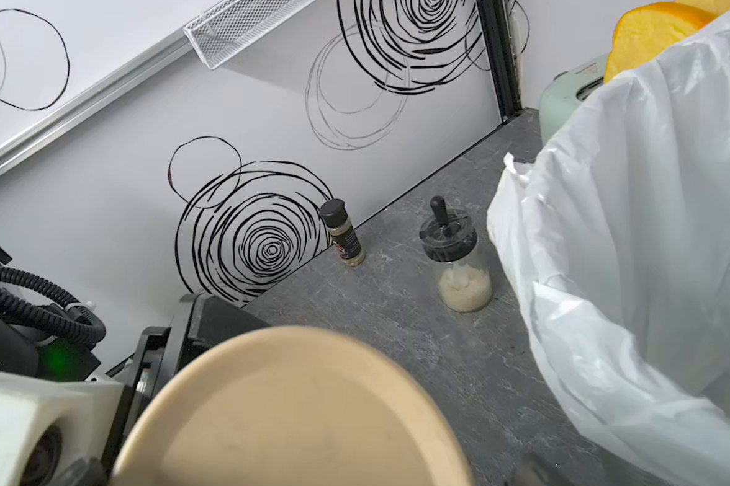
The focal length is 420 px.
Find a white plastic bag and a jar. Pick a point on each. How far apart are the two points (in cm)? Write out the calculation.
White plastic bag: at (704, 229), depth ~ 24.9 cm
Jar: at (448, 236), depth ~ 47.1 cm
Gap across the image ~ 8.0 cm
Depth gap = 47.1 - 24.9 = 22.2 cm
Straight-line distance = sqrt(gap across the image**2 + depth gap**2) = sqrt(8.0**2 + 22.2**2) = 23.6 cm
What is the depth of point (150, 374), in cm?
16.9
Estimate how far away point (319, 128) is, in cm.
73.5
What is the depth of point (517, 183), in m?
0.26
